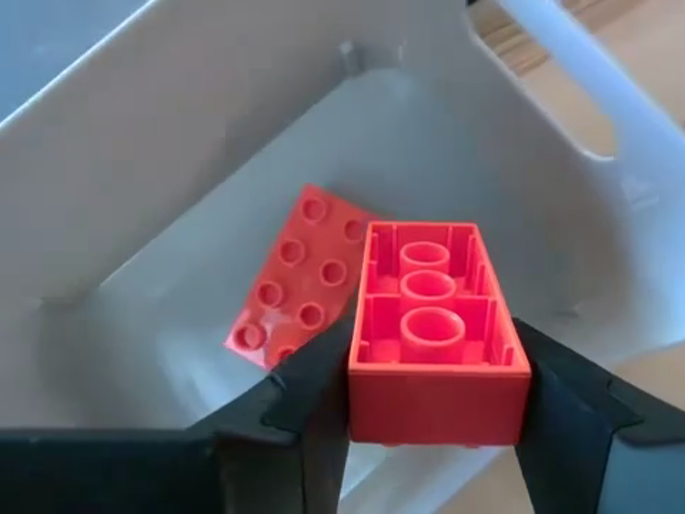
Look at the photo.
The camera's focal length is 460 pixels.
| direct distance the white tray at (642, 187)–the red block at (435, 336) | 2.6 inches. |
| the spot at pixel (2, 112) or the red block at (435, 336) in front | The red block at (435, 336). |
| camera depth of the spot at pixel (465, 267) | 4.6 inches. |
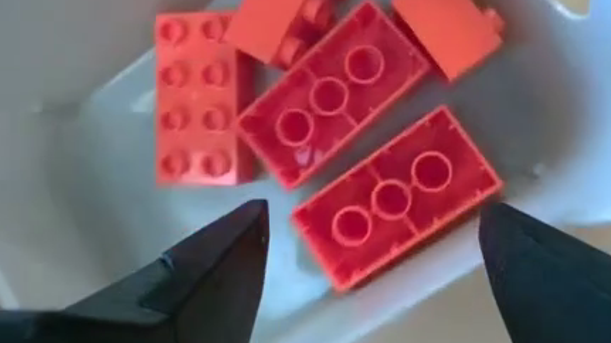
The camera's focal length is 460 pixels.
| direct distance the spot at pixel (319, 268)–the spot at pixel (496, 29) | 4.3 inches. |
| camera depth of the spot at pixel (30, 17) | 6.5 inches. |
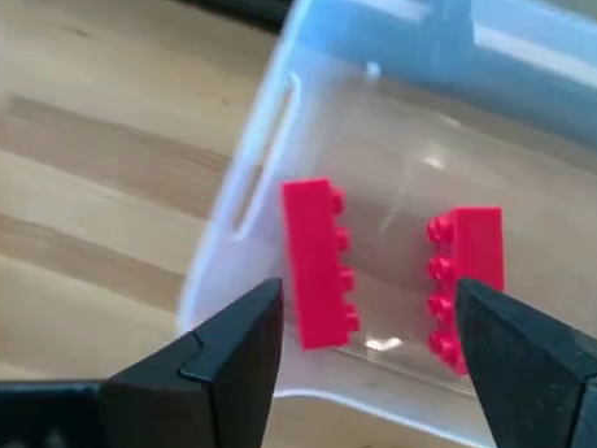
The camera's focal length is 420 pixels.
| direct distance the spot at pixel (513, 265)–the spot at pixel (243, 288) | 5.1 inches. |
| camera depth of the spot at pixel (447, 253) | 6.7 inches. |
